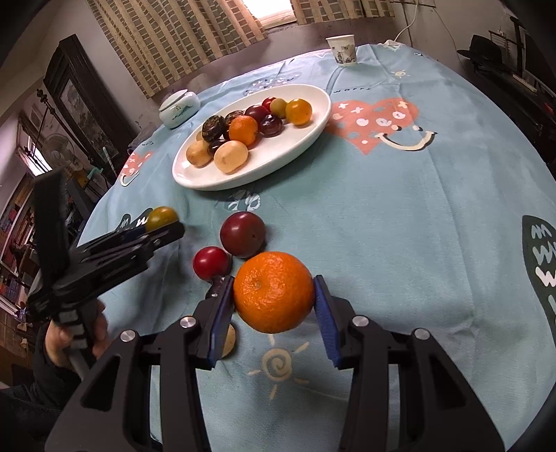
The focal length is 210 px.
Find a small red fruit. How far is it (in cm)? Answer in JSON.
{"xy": [211, 263], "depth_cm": 17.5}
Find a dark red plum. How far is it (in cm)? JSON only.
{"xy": [243, 235], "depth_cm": 17.2}
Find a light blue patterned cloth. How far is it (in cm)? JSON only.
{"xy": [399, 226], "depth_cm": 15.2}
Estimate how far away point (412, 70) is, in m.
0.268
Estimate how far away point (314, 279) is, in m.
0.115
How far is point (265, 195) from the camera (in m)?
0.228
